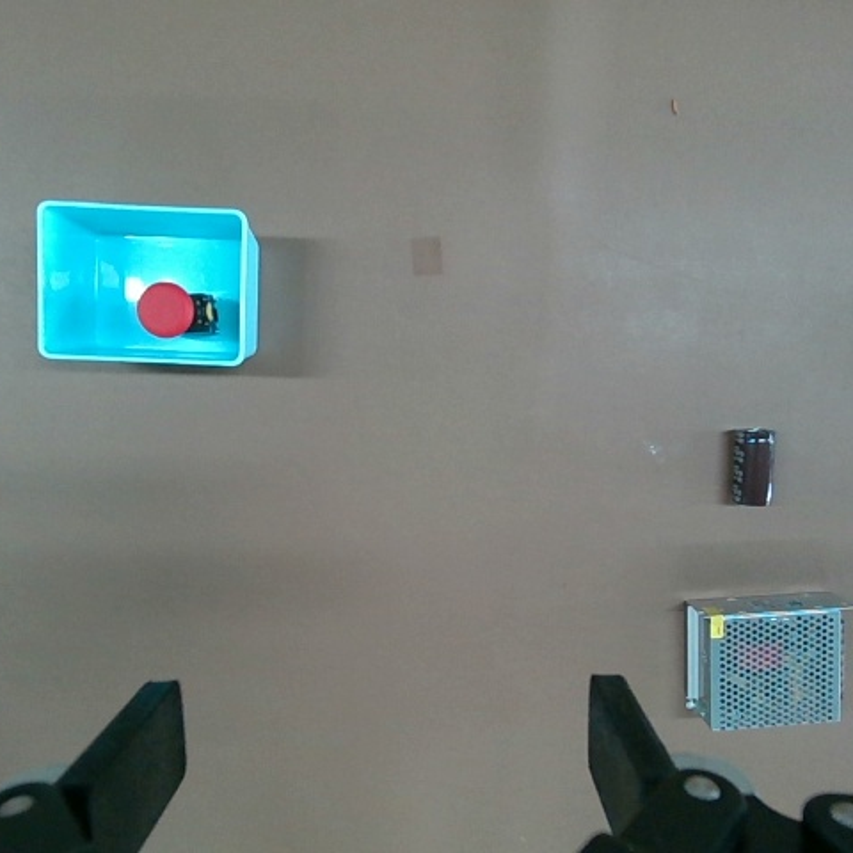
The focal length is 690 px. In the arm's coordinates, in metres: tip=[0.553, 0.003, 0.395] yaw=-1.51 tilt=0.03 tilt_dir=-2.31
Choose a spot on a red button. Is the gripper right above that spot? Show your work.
Red button: at (166, 310)
Spot straight below the gripper: (411, 457)
Error right in the picture ≈ -0.165 m
Error up in the picture ≈ 0.117 m
Picture right, in the arm's axes = (cos(yaw), sin(yaw)) = (cos(-1.51), sin(-1.51)) = (0.061, -0.998)
Picture up, in the arm's axes = (-sin(yaw), cos(yaw)) = (0.998, 0.061)
Move = error right · picture right + error up · picture up = -0.165 · (0.061, -0.998) + 0.117 · (0.998, 0.061) = (0.107, 0.172) m
Goal = tip + move = (0.553, 0.003) + (0.107, 0.172) = (0.660, 0.175) m
Distance to move = √(0.107² + 0.172²) = 0.203 m
Lined up (within 0.02 m)? 0.203 ≥ 0.02, so no
